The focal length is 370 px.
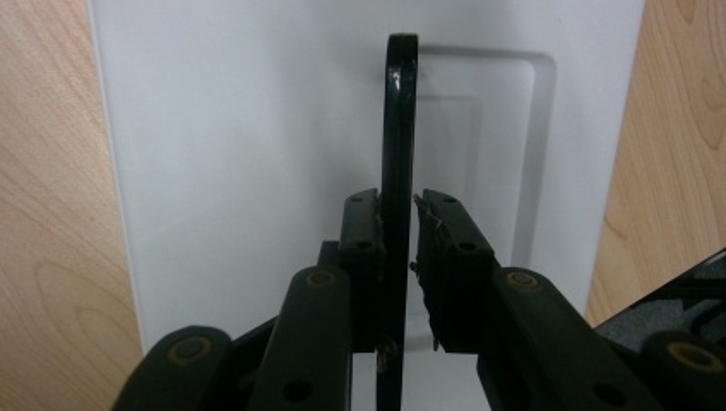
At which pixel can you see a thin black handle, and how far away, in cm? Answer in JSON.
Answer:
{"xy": [398, 129], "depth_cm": 8.4}

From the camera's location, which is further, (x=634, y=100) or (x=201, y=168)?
(x=634, y=100)

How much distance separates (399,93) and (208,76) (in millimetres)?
81

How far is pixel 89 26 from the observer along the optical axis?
4.65 inches

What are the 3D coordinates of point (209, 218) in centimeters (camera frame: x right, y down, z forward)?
(-5.9, 0.5, 14.3)

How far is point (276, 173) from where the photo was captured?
144mm

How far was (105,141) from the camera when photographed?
12.8 centimetres

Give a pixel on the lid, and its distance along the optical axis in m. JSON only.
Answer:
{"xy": [247, 154], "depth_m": 0.140}

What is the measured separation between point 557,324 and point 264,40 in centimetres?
12.4

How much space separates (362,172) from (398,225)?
65 millimetres

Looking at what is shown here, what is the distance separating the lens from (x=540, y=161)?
169mm

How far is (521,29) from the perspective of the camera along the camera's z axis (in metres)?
0.150

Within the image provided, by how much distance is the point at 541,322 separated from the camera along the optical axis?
0.201 ft

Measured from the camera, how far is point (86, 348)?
0.145 m

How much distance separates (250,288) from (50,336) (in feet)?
0.247

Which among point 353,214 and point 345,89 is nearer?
point 353,214

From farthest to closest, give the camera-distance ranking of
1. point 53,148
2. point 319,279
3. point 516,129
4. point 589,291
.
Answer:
1. point 589,291
2. point 516,129
3. point 53,148
4. point 319,279

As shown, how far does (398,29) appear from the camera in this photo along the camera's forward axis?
14.0 centimetres

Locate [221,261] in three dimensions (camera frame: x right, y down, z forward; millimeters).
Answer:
(-56, 22, 148)
